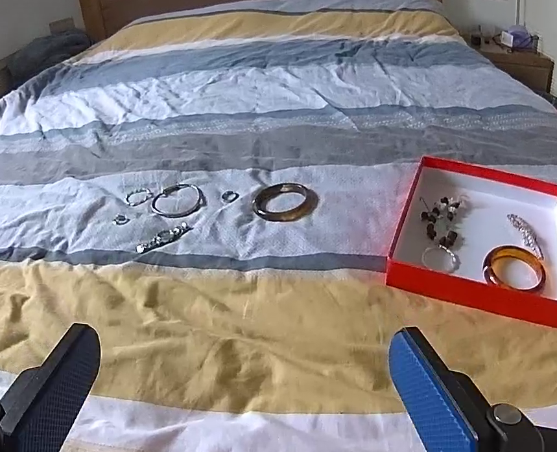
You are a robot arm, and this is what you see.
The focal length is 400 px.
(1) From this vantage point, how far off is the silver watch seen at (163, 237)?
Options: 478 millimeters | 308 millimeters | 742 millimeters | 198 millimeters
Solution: 478 millimeters
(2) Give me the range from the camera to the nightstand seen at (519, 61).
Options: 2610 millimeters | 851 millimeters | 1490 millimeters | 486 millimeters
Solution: 1490 millimeters
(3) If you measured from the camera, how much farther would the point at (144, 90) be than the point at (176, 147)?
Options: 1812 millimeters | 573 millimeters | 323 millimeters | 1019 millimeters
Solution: 323 millimeters
